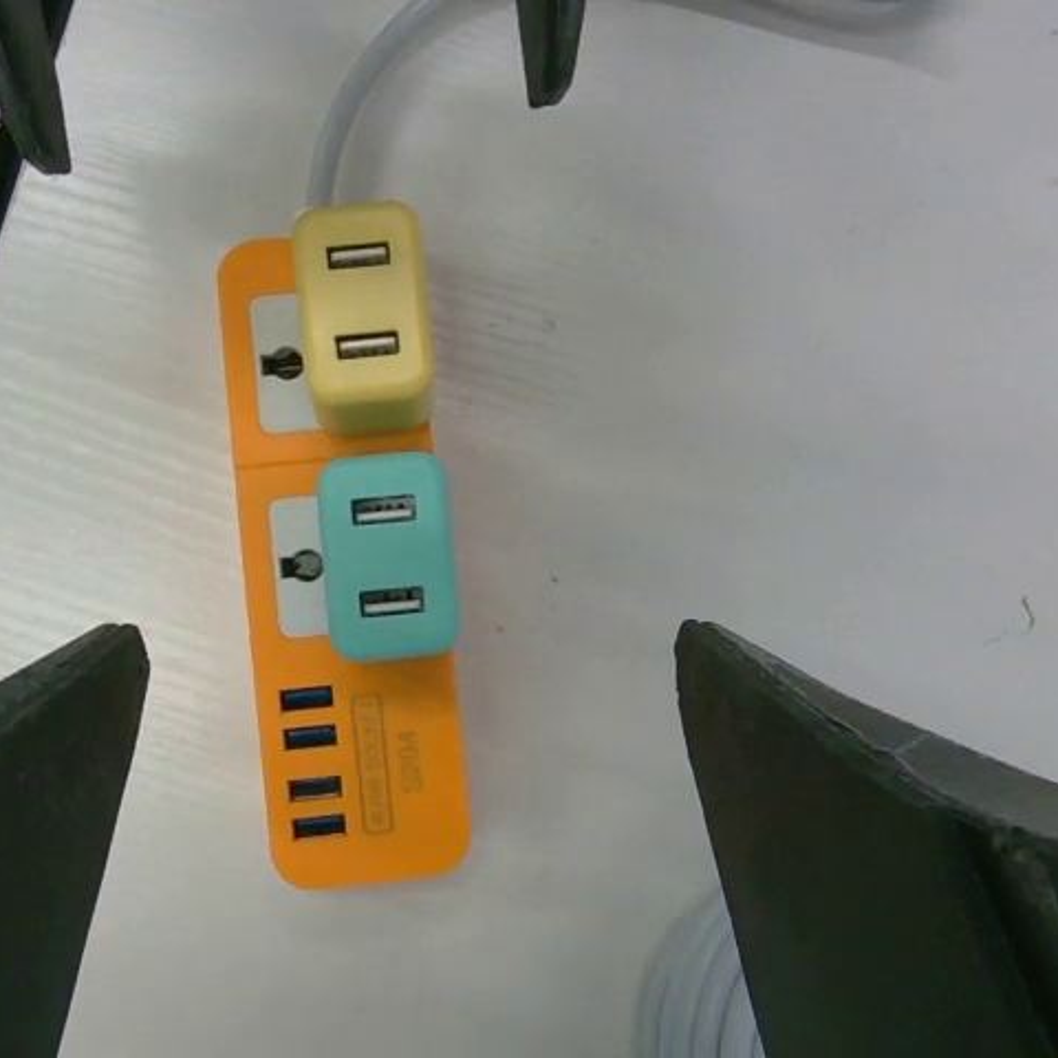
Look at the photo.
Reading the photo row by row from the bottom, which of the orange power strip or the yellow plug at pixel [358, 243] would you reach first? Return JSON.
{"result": "the orange power strip"}
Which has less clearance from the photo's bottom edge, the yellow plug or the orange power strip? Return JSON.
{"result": "the orange power strip"}
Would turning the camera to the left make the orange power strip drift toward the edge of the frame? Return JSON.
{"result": "no"}
